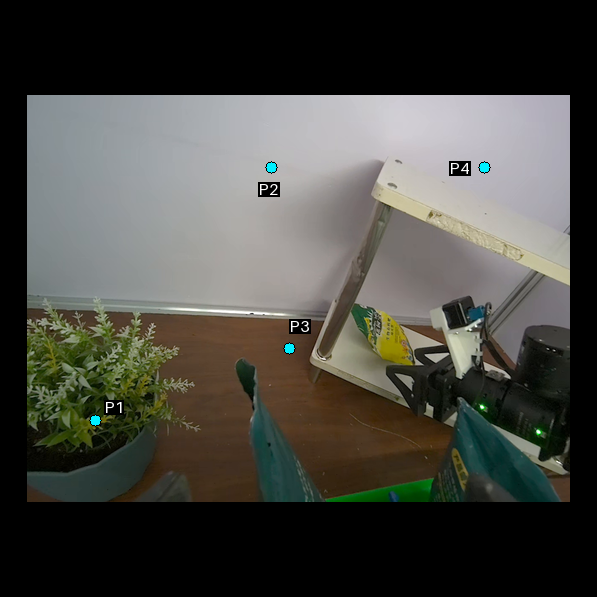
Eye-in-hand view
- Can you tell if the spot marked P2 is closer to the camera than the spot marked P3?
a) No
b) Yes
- b
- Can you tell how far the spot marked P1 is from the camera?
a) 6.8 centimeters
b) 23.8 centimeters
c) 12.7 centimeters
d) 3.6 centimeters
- b
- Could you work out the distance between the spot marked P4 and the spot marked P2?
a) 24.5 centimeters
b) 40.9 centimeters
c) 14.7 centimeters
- b
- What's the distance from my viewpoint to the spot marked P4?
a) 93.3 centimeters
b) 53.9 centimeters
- b
